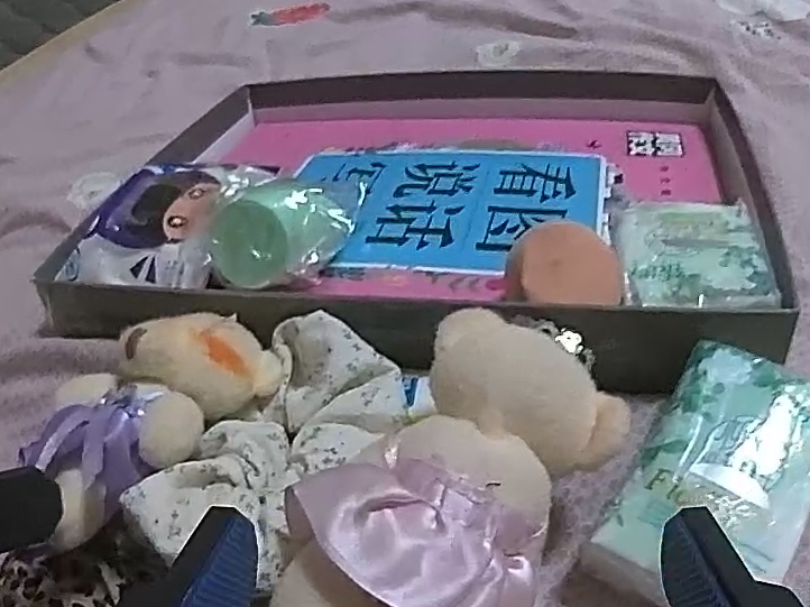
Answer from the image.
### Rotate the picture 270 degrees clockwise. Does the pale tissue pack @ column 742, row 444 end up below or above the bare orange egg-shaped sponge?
above

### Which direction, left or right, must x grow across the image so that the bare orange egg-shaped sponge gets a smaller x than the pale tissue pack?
right

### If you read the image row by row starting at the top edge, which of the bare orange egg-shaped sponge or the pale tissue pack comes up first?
the bare orange egg-shaped sponge

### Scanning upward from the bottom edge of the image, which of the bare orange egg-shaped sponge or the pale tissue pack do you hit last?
the bare orange egg-shaped sponge

